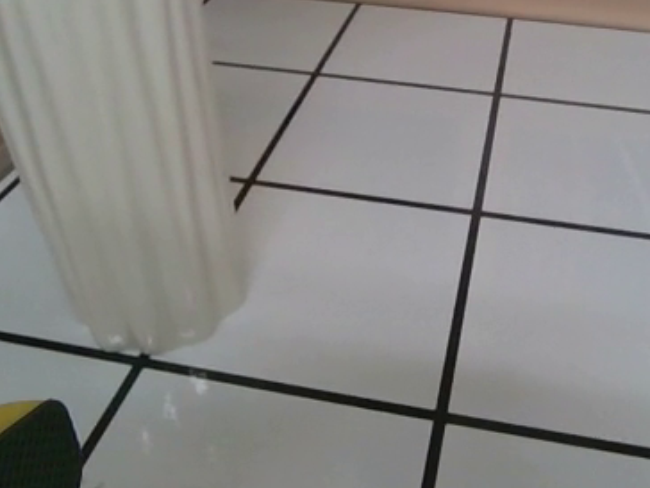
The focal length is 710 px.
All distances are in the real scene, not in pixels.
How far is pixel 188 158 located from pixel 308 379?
0.08 meters

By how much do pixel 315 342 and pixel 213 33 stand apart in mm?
251

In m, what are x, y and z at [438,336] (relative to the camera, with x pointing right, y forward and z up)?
(0.039, 0.242, -0.031)

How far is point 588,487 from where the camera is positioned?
0.20 m

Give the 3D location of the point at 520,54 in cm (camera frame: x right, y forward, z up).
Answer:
(11.3, 39.2, 11.0)

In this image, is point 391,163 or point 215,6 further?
point 215,6

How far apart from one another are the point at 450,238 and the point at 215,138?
0.359 feet

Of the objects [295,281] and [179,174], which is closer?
[179,174]

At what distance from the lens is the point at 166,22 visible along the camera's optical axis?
6.92 inches

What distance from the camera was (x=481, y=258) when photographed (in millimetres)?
269

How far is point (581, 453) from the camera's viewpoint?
206mm

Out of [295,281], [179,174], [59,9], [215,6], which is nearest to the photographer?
[59,9]

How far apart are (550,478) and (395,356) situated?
62 mm

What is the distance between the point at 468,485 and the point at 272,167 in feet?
0.55

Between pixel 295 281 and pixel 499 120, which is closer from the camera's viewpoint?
pixel 295 281

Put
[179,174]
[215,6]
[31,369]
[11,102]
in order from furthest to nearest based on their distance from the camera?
1. [215,6]
2. [31,369]
3. [179,174]
4. [11,102]

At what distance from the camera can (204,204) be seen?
0.721 ft

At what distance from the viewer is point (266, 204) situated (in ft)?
0.98

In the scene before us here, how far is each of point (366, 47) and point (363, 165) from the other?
118mm

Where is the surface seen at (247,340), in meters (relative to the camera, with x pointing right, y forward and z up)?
(-0.025, 0.246, -0.032)

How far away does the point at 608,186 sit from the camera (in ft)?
0.98

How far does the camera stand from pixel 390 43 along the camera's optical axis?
408 millimetres

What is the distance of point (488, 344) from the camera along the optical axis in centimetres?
23.8
